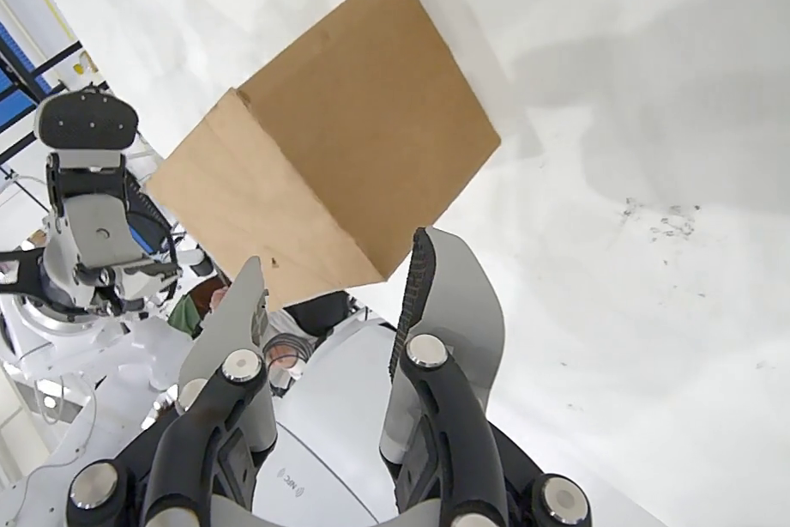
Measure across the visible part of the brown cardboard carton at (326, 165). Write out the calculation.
Actual span ≈ 13.0 cm
Edges: (222, 266), (448, 49)
Span in the image = √((448 - 222)² + (266 - 49)²) = 313 px
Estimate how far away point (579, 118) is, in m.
0.133
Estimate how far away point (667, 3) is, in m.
0.094
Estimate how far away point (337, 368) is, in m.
0.559
